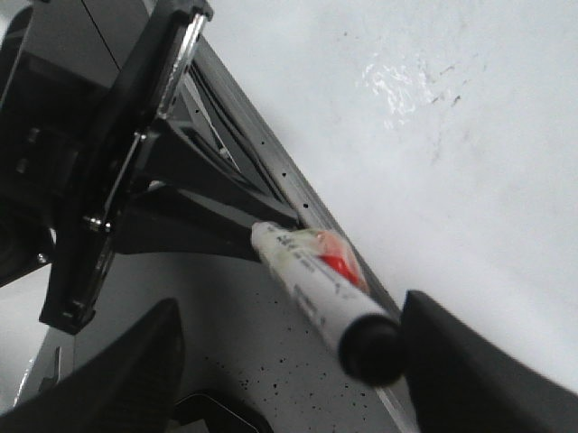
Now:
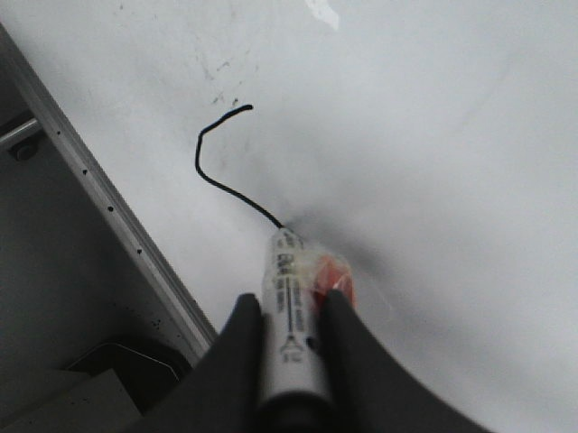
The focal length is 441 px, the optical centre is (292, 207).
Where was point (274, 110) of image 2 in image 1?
[500, 102]
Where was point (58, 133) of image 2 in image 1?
[263, 142]
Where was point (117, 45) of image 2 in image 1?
[337, 64]
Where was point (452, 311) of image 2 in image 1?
out of view
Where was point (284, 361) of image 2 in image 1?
moved
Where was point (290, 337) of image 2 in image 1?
moved
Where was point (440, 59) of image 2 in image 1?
out of view
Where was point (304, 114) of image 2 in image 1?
[536, 102]
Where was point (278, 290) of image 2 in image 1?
moved
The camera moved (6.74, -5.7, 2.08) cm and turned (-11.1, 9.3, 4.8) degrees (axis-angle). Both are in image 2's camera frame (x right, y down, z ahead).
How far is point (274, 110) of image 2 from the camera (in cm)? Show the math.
Match in image 1: (500, 102)
Lens distortion: small
Corrected for the turn = (500, 102) rotated by (11.1, -9.3, -4.8) degrees = (416, 1)
Shift in x = 416 - 274 = 142 px
Pixels from centre = 416 - 292 = 124 px
Depth = (focal length * move right - pixels from centre * move ahead) / shift = (441 * 6.74 - 124 * 2.08) / 142 = (2972.34 - 257.92) / 142 = 2714.42 / 142 = 19.1 cm
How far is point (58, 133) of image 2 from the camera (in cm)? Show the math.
Match in image 1: (263, 142)
Lens distortion: small
Corrected for the turn = (263, 142) rotated by (11.1, -9.3, -4.8) degrees = (177, 54)
Shift in x = 177 - 58 = 119 px
Pixels from centre = 177 - 292 = -115 px
Depth = (focal length * move right - pixels from centre * move ahead) / shift = (441 * 6.74 - (-115) * 2.08) / 119 = (2972.34 - (-239.2)) / 119 = 3211.54 / 119 = 27.0 cm
